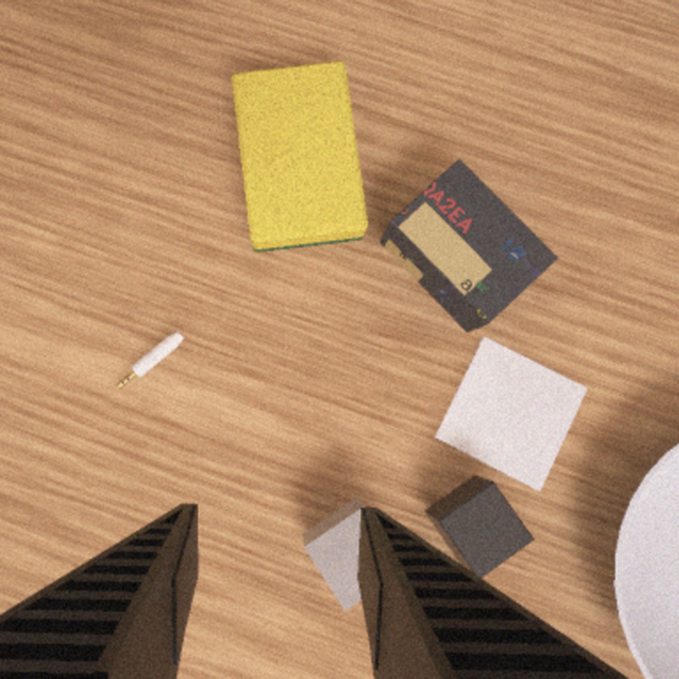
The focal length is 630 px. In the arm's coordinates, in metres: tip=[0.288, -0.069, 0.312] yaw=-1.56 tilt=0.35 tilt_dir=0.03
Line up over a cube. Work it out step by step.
Cube: at (338, 550)
Going straight down, the gripper lands at: (285, 461)
Error right in the picture ≈ 0.028 m
Error up in the picture ≈ -0.041 m
Picture right, in the arm's axes = (cos(yaw), sin(yaw)) = (cos(-1.56), sin(-1.56)) = (0.011, -1.000)
Picture up, in the arm's axes = (-sin(yaw), cos(yaw)) = (1.000, 0.011)
Move = error right × picture right + error up × picture up = 0.028 × (0.011, -1.000) + (-0.041) × (1.000, 0.011) = (-0.041, -0.028) m
Target = tip + move = (0.288, -0.069) + (-0.041, -0.028) = (0.247, -0.097) m
Distance to move = √((-0.041)² + (-0.028)²) = 0.050 m
Lined up already (within 0.02 m)? 0.050 ≥ 0.02, so no
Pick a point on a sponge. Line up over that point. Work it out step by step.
Sponge: at (299, 156)
Going straight down, the gripper lands at: (285, 461)
Error right in the picture ≈ 0.006 m
Error up in the picture ≈ 0.174 m
Picture right, in the arm's axes = (cos(yaw), sin(yaw)) = (cos(-1.56), sin(-1.56)) = (0.011, -1.000)
Picture up, in the arm's axes = (-sin(yaw), cos(yaw)) = (1.000, 0.011)
Move = error right × picture right + error up × picture up = 0.006 × (0.011, -1.000) + 0.174 × (1.000, 0.011) = (0.174, -0.004) m
Target = tip + move = (0.288, -0.069) + (0.174, -0.004) = (0.462, -0.073) m
Distance to move = √(0.174² + (-0.004)²) = 0.174 m
Lined up already (within 0.02 m)? 0.174 ≥ 0.02, so no
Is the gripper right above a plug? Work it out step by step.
Plug: at (152, 358)
Going straight down, the gripper lands at: (285, 461)
Error right in the picture ≈ -0.077 m
Error up in the picture ≈ 0.058 m
Picture right, in the arm's axes = (cos(yaw), sin(yaw)) = (cos(-1.56), sin(-1.56)) = (0.011, -1.000)
Picture up, in the arm's axes = (-sin(yaw), cos(yaw)) = (1.000, 0.011)
Move = error right × picture right + error up × picture up = -0.077 × (0.011, -1.000) + 0.058 × (1.000, 0.011) = (0.057, 0.078) m
Target = tip + move = (0.288, -0.069) + (0.057, 0.078) = (0.345, 0.009) m
Distance to move = √(0.057² + 0.078²) = 0.097 m
Lined up (within 0.02 m)? 0.097 ≥ 0.02, so no
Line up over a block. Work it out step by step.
Block: at (480, 526)
Going straight down, the gripper lands at: (285, 461)
Error right in the picture ≈ 0.101 m
Error up in the picture ≈ -0.028 m
Picture right, in the arm's axes = (cos(yaw), sin(yaw)) = (cos(-1.56), sin(-1.56)) = (0.011, -1.000)
Picture up, in the arm's axes = (-sin(yaw), cos(yaw)) = (1.000, 0.011)
Move = error right × picture right + error up × picture up = 0.101 × (0.011, -1.000) + (-0.028) × (1.000, 0.011) = (-0.027, -0.101) m
Target = tip + move = (0.288, -0.069) + (-0.027, -0.101) = (0.261, -0.170) m
Distance to move = √((-0.027)² + (-0.101)²) = 0.105 m
Lined up already (within 0.02 m)? 0.105 ≥ 0.02, so no
